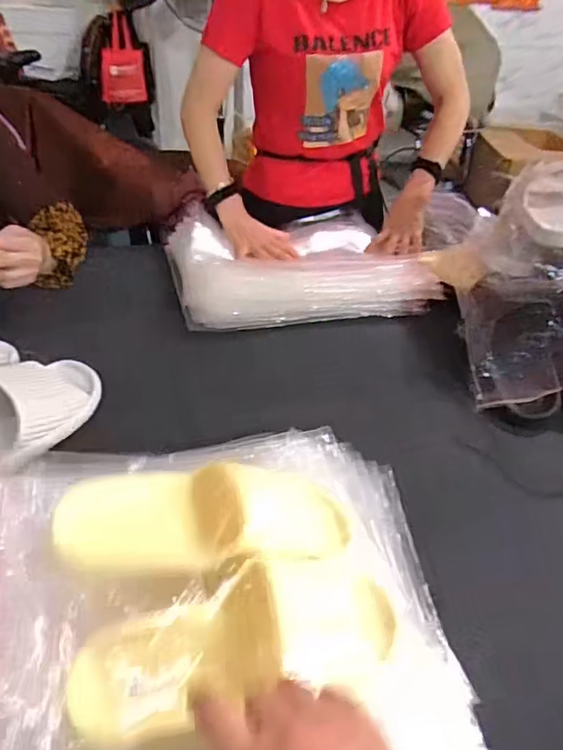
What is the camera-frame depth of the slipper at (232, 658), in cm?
41.3
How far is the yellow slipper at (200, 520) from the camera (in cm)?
49.1
